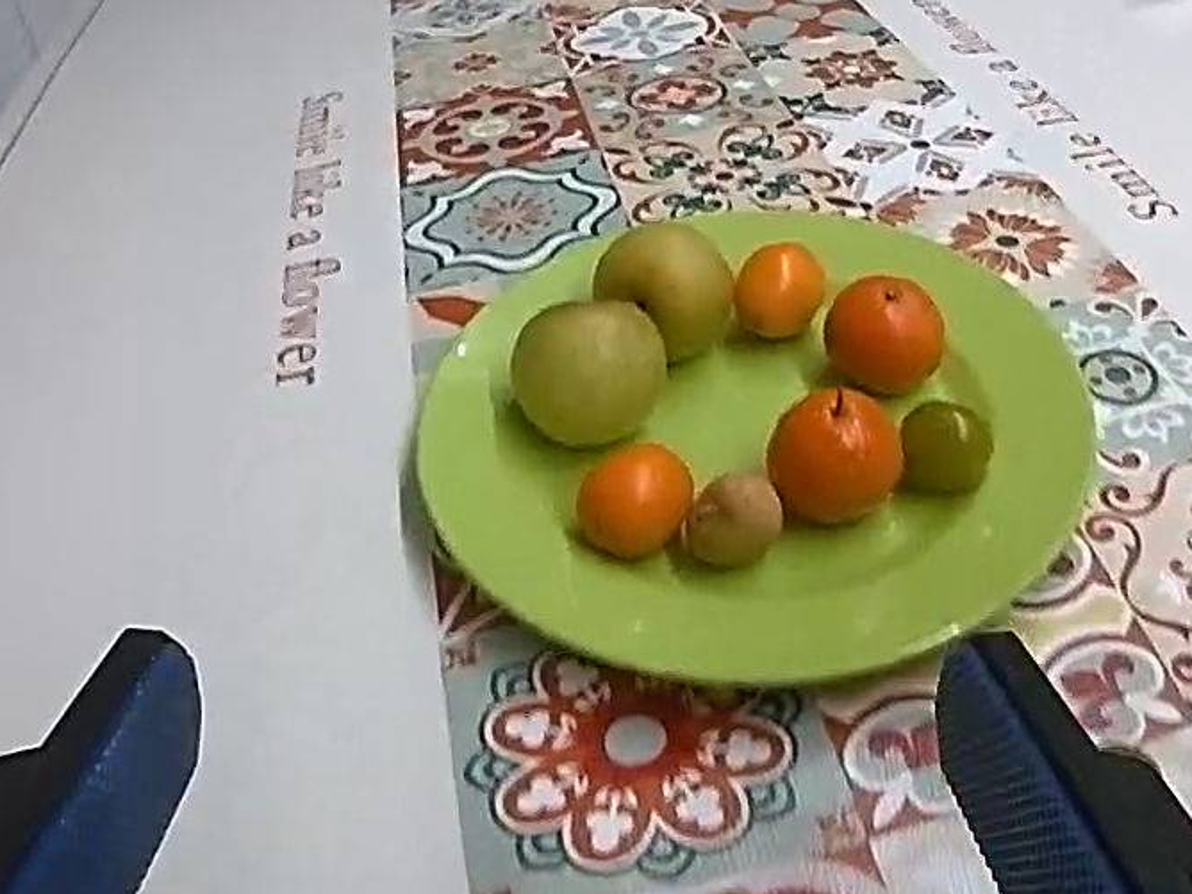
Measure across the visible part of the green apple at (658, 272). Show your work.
Actual size ≈ 4.8 cm
Endpoints: (619, 238), (725, 331)
Apparent size = √((725 − 619)² + (331 − 238)²) = 141 px
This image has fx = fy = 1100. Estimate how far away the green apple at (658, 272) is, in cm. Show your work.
Depth = focal length × actual size ÷ apparent size = 1100 × 4.8 ÷ 141 = 37.4 cm
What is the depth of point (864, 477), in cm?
30.7
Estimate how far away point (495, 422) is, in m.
0.361
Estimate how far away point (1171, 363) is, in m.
0.362
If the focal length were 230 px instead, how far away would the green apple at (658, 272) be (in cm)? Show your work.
Depth = focal length × actual size ÷ apparent size = 230 × 4.8 ÷ 141 = 7.8 cm
